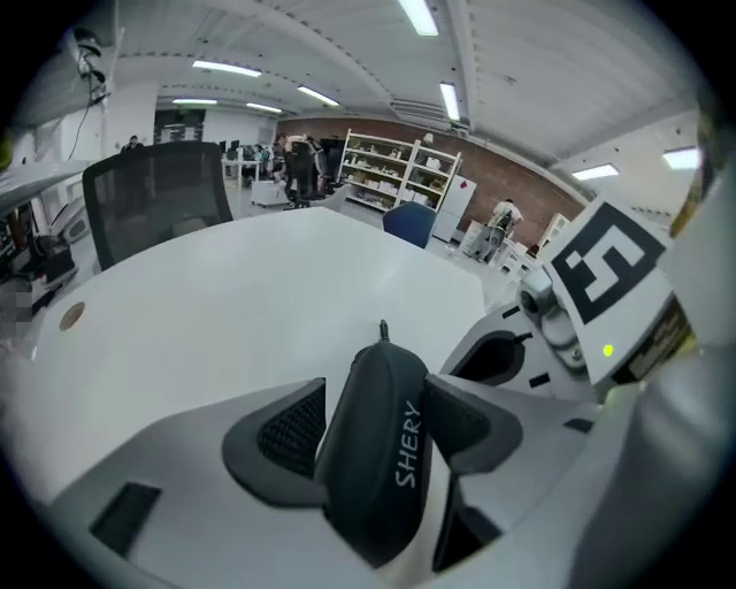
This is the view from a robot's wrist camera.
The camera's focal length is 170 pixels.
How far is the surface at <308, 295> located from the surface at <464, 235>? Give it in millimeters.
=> Straight line: 4841 mm.
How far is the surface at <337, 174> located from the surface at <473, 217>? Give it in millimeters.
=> Straight line: 3982 mm.
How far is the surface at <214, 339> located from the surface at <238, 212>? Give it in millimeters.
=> Straight line: 3396 mm.
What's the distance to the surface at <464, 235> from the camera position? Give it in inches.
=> That's 161.5 in.
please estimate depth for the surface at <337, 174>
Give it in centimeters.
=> It's roughly 450.8 cm from the lens.
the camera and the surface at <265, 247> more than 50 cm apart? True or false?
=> False.
